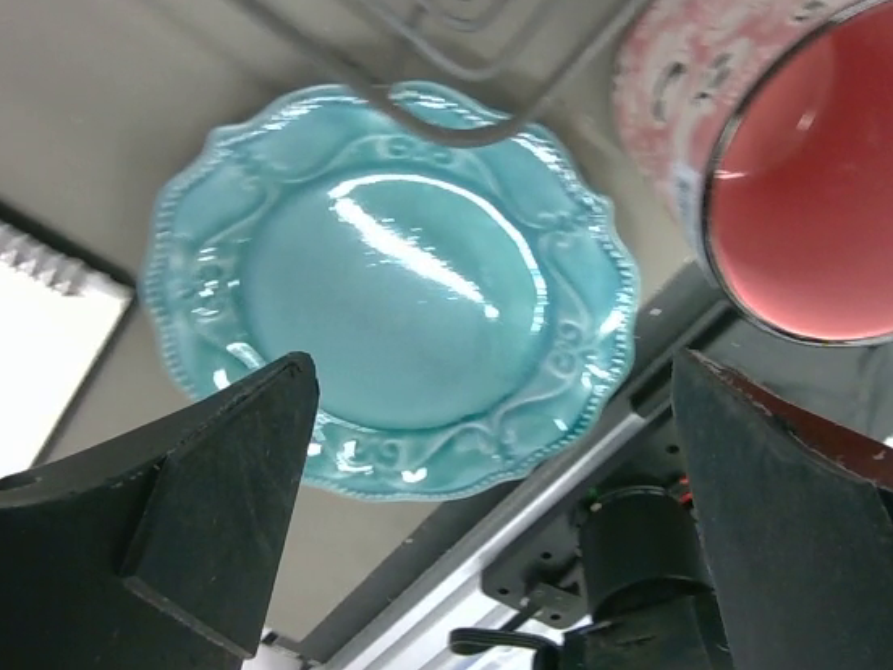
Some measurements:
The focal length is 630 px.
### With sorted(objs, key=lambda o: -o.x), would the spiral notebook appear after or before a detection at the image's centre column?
After

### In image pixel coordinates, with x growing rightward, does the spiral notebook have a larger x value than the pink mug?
No

